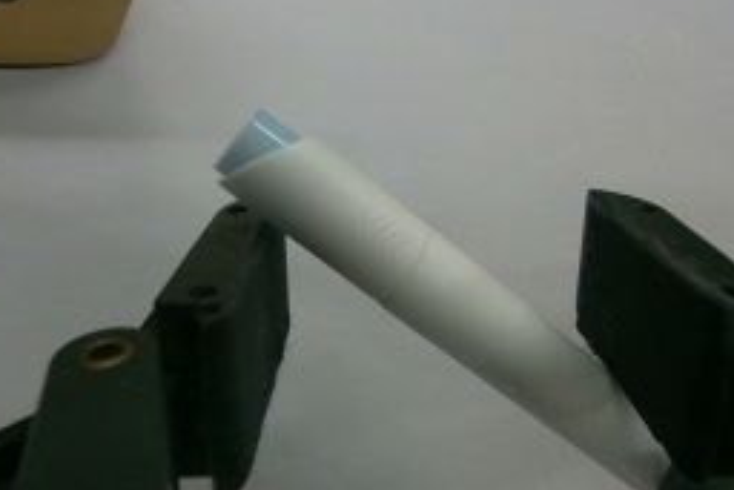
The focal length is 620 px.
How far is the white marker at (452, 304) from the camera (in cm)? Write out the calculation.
True size ≈ 1.1 cm
Endpoints: (427, 339), (480, 268)
Apparent size = √((480 − 427)² + (339 − 268)²) = 89 px
Distance from the camera = focal length × true size ÷ apparent size = 620 × 1.1 ÷ 89 = 7.7 cm
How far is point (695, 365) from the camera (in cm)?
7.1
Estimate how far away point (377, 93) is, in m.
0.20
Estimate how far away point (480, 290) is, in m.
0.08
